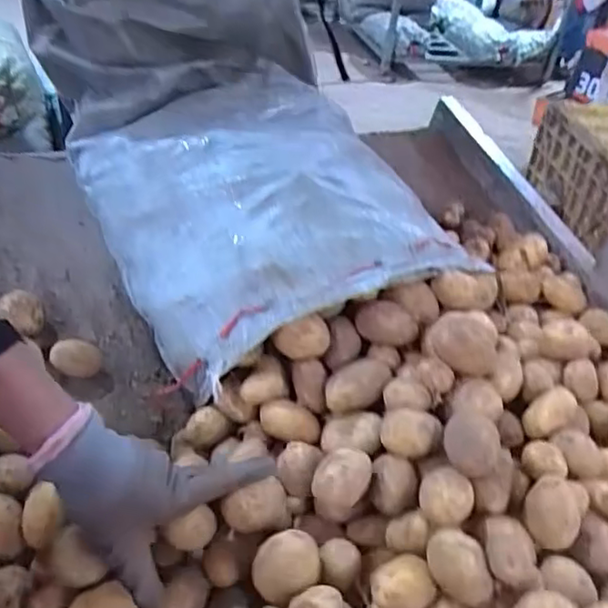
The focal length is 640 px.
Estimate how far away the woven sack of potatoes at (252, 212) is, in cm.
69.3
